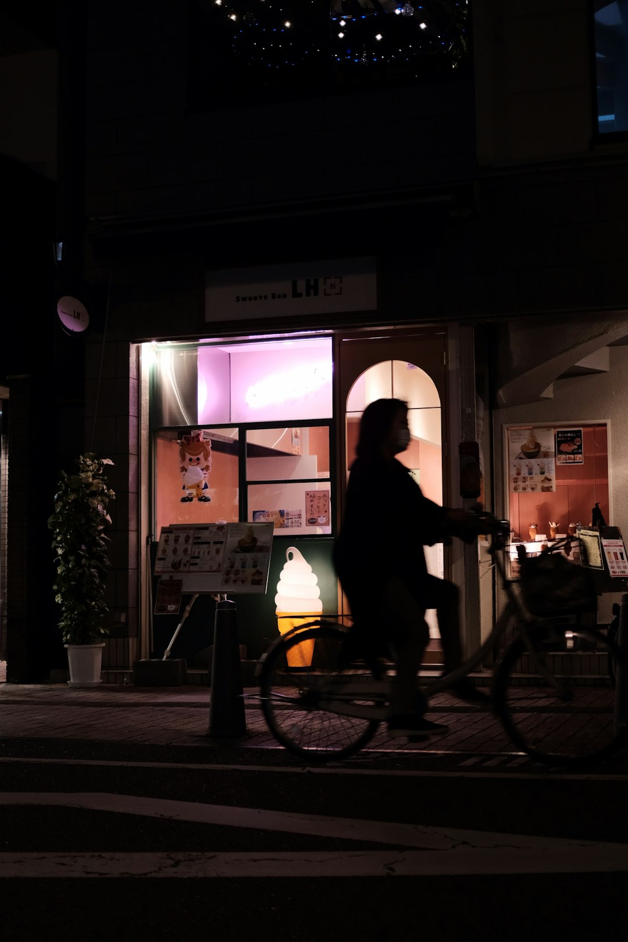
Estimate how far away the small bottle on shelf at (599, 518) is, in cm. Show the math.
Edge pixels: (594, 503), (604, 528)
True span: about 29.1 cm
Span in the image = sqrt((604 - 594)^2 + (528 - 503)^2) = 27 px
Focal length: about 1090 px
Depth = focal length * true span / span in the image = 1090 * 29.1 / 27 = 1174.8 cm
